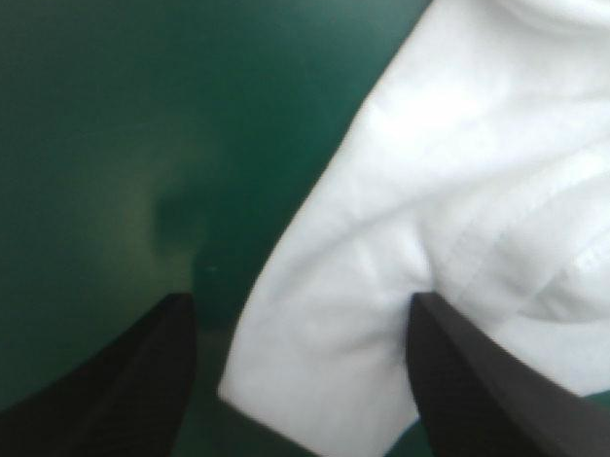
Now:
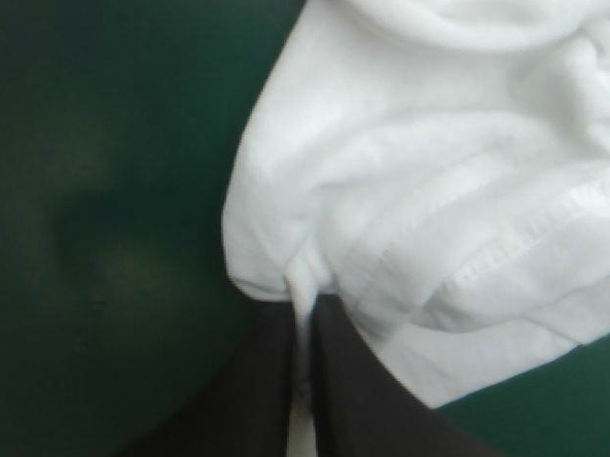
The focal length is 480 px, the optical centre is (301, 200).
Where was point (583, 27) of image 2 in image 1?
out of view
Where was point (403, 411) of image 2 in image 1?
on the gripper
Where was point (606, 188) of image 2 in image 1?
out of view
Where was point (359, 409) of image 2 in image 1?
on the gripper
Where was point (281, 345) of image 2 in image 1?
on the gripper
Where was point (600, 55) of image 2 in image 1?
out of view
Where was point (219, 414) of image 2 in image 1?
on the gripper
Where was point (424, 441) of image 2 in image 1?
on the gripper
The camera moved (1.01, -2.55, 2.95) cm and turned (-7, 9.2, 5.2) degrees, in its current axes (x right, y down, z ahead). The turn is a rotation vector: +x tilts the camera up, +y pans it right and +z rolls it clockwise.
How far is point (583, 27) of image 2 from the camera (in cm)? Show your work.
Same point in image 1: out of view, so can't triangulate
Estimated depth ≈ 9.1 cm
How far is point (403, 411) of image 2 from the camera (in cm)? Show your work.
Same point in image 1: it moves with the camera, so can't triangulate
Estimated depth ≈ 6.9 cm
